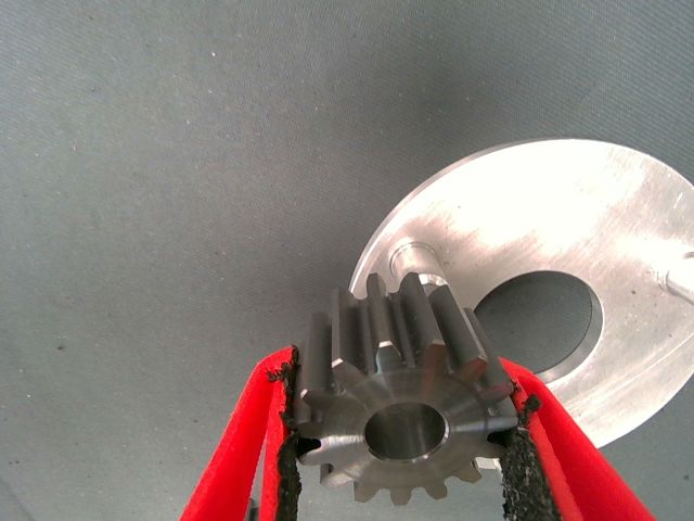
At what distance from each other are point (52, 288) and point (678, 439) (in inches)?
10.04

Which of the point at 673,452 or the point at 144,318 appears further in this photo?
the point at 673,452

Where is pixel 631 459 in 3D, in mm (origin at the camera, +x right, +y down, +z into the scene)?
(123, 86, 185)

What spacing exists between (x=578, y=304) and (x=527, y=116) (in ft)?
0.23

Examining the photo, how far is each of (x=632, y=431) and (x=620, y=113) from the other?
0.435ft

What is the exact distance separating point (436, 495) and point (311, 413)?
31 millimetres

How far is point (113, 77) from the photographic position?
11.8cm

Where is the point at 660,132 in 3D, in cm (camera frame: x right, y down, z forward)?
(9.5, -4.1, 12.9)

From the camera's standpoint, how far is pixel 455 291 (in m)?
0.14

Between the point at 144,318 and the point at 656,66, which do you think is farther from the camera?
the point at 144,318

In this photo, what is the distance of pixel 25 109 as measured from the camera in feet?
0.40

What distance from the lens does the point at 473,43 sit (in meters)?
0.12

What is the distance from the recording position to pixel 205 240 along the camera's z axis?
138 mm

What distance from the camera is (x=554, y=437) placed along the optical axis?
0.232 ft

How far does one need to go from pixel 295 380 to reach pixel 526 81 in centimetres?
10.6

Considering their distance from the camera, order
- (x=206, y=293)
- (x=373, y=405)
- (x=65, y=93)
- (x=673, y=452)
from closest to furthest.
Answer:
1. (x=373, y=405)
2. (x=65, y=93)
3. (x=206, y=293)
4. (x=673, y=452)

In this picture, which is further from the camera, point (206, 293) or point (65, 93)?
point (206, 293)

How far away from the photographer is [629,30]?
11.8 cm

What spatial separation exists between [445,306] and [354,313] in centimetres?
1.8

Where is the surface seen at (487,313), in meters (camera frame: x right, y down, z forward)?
(0.047, 0.017, 0.150)

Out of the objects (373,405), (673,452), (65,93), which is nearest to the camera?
(373,405)

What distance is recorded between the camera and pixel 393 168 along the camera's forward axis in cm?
13.1

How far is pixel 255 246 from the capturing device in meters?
0.14
